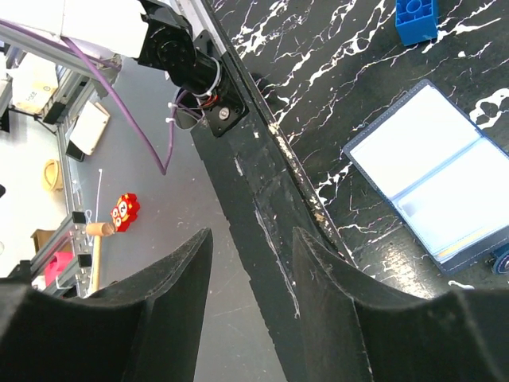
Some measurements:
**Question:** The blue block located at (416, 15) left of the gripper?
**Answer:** No.

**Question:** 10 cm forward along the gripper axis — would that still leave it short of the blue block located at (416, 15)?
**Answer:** Yes.

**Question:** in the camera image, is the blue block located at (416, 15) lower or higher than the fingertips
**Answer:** Higher.

